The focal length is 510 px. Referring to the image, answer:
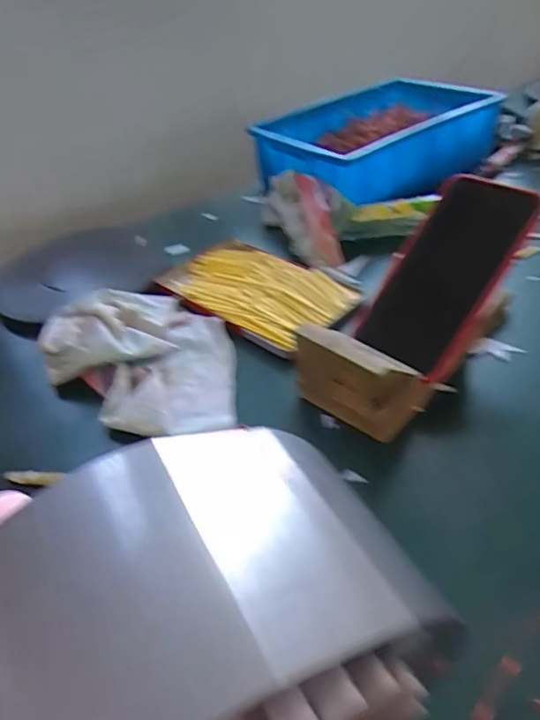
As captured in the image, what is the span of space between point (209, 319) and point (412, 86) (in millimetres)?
544

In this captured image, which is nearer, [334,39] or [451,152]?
[451,152]

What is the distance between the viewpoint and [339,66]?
1227 mm

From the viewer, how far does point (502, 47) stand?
4.717 feet

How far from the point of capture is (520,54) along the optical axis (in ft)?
4.823

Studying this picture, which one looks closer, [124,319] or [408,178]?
[124,319]

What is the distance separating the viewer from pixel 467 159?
2.211 ft

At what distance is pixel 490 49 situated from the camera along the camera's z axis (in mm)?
1434

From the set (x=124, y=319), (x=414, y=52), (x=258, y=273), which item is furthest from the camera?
(x=414, y=52)

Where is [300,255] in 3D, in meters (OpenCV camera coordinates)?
(0.035, -0.119, 0.579)

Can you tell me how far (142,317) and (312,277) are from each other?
176mm

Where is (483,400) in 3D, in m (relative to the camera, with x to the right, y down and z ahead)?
(0.164, 0.031, 0.389)

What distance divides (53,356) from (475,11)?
1.456 metres

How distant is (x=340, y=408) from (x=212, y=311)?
17.7 cm

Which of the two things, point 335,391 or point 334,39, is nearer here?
point 335,391

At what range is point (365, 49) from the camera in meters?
1.245

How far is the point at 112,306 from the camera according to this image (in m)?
0.475

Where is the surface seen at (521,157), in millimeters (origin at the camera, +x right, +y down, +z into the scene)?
(346, -278, 699)

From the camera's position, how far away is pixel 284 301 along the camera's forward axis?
0.504 m

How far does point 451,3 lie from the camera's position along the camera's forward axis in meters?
1.303

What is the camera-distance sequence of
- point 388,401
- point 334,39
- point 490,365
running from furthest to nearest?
point 334,39, point 490,365, point 388,401

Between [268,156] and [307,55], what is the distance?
583 mm

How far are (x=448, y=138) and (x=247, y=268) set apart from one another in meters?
0.313
